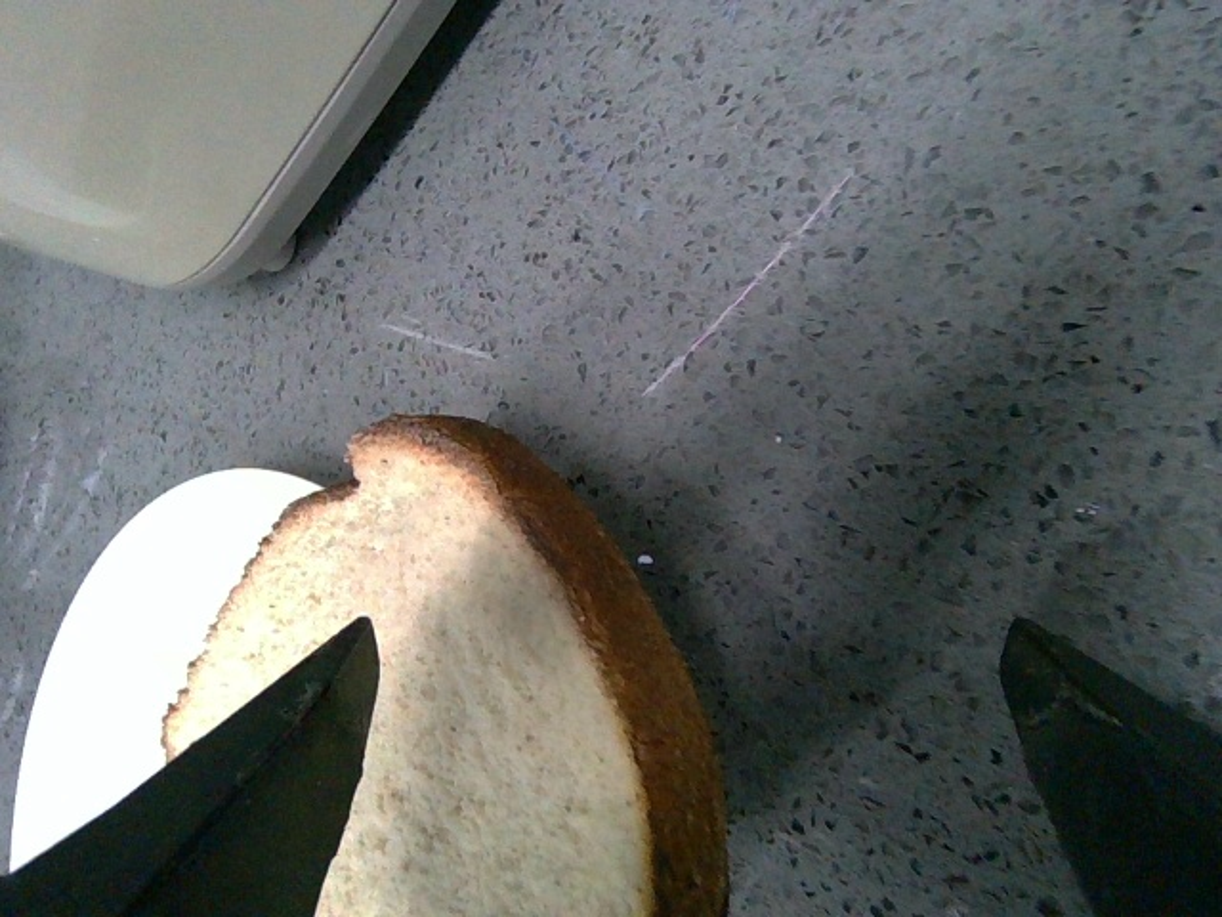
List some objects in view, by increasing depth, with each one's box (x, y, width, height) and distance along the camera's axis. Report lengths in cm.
1. bread slice: [164, 416, 563, 501]; 10.0 cm
2. white toaster: [0, 0, 454, 288]; 15.3 cm
3. white plate: [10, 468, 309, 401]; 20.3 cm

